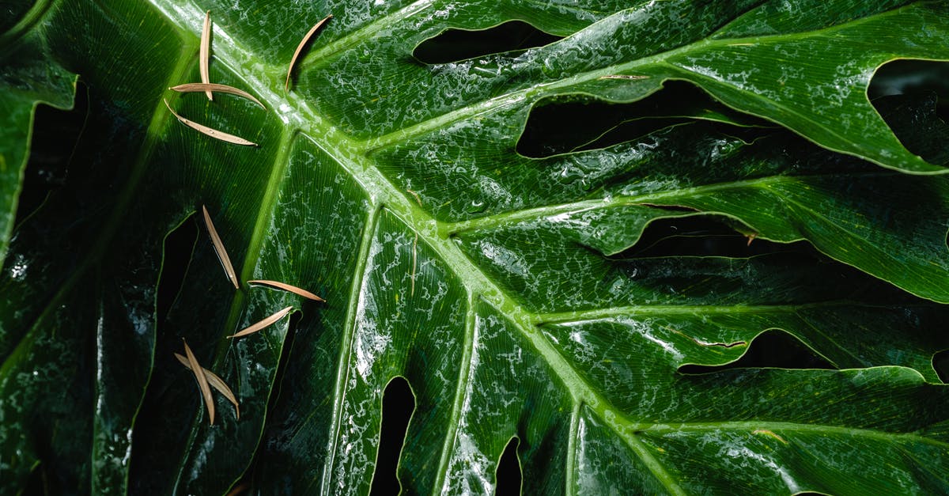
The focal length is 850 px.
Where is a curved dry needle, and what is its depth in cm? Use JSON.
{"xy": [215, 88], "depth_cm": 42.7}
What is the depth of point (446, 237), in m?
0.436
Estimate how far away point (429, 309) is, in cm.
43.6
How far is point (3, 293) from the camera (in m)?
0.386
